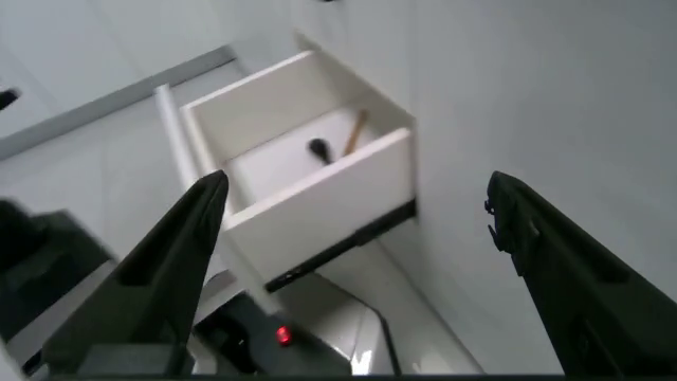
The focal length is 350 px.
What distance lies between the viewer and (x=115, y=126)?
154.9 centimetres

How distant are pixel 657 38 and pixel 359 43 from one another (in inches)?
11.28

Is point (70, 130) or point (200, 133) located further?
point (70, 130)

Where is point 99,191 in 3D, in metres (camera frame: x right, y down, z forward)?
(-0.897, -0.008, 1.294)

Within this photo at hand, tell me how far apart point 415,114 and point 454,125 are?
5.9cm

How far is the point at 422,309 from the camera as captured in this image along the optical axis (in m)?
0.71

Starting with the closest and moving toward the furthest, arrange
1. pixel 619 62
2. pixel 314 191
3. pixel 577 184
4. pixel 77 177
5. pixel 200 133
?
1. pixel 619 62
2. pixel 577 184
3. pixel 314 191
4. pixel 200 133
5. pixel 77 177

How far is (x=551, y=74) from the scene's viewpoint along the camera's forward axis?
19.6cm

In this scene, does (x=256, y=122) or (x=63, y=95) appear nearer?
(x=256, y=122)

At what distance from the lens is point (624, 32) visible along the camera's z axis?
15.4cm

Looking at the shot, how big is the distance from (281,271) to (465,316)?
0.28 metres

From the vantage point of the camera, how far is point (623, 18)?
0.498ft

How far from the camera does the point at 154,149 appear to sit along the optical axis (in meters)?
1.35

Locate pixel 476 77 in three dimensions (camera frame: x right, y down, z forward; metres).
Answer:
(0.105, -0.086, 0.251)

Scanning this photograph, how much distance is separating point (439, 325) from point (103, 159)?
57.07 inches

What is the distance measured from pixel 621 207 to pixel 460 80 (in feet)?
0.46

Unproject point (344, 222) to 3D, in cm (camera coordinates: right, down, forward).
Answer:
(1.4, 4.3, 49.4)

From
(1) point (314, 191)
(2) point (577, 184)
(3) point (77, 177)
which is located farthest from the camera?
(3) point (77, 177)

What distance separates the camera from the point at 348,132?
656 mm

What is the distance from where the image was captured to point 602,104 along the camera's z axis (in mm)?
180

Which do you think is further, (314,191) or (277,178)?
(277,178)

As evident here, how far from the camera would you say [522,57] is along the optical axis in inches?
8.18

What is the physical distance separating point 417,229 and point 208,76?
148.9 cm
